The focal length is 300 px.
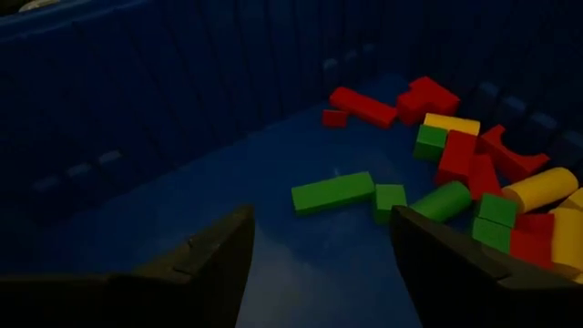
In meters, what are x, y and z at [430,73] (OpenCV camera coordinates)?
(0.183, -0.124, 0.395)

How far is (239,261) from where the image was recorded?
86mm

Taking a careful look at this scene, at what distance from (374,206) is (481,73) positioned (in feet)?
0.651

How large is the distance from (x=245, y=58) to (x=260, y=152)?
116mm

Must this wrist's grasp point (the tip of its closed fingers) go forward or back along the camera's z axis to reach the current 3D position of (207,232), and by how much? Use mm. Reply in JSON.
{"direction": "back", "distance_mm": 29}

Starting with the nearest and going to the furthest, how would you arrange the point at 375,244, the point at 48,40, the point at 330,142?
the point at 48,40
the point at 375,244
the point at 330,142

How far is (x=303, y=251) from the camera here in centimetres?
29.7

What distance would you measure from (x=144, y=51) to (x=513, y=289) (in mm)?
300

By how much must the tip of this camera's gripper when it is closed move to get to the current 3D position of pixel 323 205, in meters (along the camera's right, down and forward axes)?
(0.021, 0.024, 0.205)

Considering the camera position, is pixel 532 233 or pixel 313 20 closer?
pixel 532 233

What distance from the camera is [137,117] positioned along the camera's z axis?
0.300 m

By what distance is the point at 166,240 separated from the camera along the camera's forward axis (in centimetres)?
31.5

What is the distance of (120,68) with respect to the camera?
26.3 cm

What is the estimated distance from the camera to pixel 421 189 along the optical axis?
1.086 feet

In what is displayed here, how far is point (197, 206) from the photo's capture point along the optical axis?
338 millimetres

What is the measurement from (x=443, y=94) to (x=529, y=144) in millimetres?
111

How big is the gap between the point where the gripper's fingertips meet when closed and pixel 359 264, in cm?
19.9

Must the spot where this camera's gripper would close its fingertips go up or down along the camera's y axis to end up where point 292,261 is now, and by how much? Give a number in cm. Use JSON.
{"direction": "down", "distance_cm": 7.7}

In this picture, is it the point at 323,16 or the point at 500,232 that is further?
the point at 323,16

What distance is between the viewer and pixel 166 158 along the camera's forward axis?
0.354 metres

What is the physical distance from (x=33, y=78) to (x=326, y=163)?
11.39 inches

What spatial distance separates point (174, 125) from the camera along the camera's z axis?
328 mm

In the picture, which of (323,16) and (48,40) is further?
(323,16)

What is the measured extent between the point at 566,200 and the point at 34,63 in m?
0.478

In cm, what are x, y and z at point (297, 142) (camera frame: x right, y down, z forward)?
(0.4, -2.9, 38.5)

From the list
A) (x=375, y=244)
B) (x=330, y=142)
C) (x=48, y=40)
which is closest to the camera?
(x=48, y=40)

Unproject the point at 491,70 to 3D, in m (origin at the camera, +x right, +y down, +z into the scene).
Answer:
(0.217, -0.104, 0.321)
